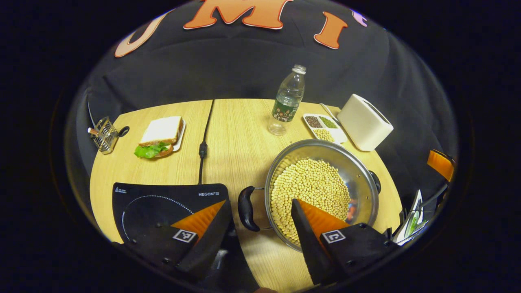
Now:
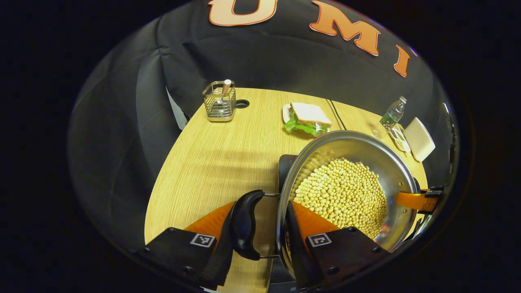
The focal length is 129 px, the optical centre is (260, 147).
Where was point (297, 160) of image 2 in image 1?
moved
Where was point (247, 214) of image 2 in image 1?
on the gripper
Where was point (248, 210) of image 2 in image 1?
on the gripper
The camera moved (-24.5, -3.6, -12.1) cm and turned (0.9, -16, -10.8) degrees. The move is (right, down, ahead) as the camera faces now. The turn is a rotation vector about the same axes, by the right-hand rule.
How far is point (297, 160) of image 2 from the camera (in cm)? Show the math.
Same point in image 1: it moved, so can't triangulate
Depth ≈ 13.4 cm
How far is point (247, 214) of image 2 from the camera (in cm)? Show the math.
Same point in image 1: it moves with the camera, so can't triangulate
Depth ≈ 10.7 cm
